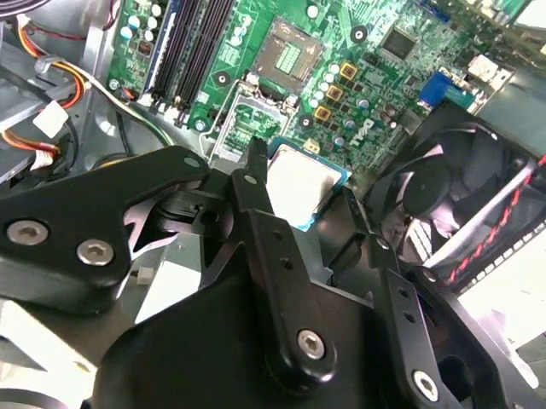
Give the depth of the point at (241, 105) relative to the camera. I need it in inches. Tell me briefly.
10.7 inches.

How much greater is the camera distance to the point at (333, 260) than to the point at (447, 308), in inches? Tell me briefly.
Close to 1.1 inches.

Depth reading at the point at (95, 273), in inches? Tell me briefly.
About 2.4 inches from the camera.

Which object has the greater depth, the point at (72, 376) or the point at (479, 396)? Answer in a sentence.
The point at (479, 396) is the farther one.

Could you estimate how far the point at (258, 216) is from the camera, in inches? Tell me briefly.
Depth: 3.6 inches.

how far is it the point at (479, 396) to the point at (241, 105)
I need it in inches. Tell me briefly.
About 9.4 inches, straight-line.

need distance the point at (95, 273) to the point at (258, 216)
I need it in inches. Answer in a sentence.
It comes to 1.7 inches.

